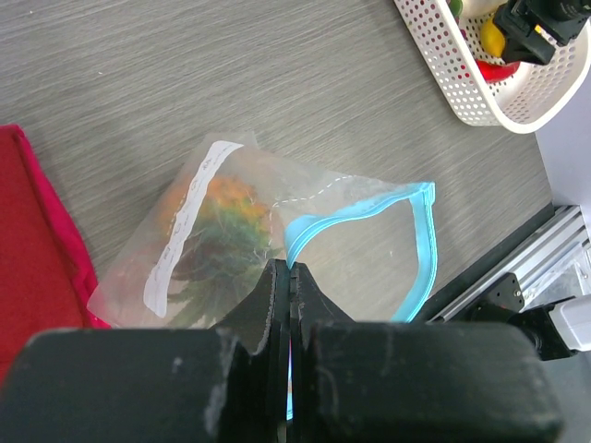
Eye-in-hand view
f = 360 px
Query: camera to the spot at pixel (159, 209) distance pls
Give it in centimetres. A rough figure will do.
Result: Maybe 38 cm.
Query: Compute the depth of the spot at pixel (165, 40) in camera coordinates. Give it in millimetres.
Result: 376 mm, roughly.
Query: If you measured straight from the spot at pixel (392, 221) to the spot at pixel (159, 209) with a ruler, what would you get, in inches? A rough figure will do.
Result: Best guess: 12 in.
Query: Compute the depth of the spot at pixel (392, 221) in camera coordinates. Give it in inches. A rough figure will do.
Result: I'd estimate 20 in.
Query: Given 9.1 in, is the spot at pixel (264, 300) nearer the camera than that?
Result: yes
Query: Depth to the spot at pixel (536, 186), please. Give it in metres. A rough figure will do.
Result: Around 0.62 m.
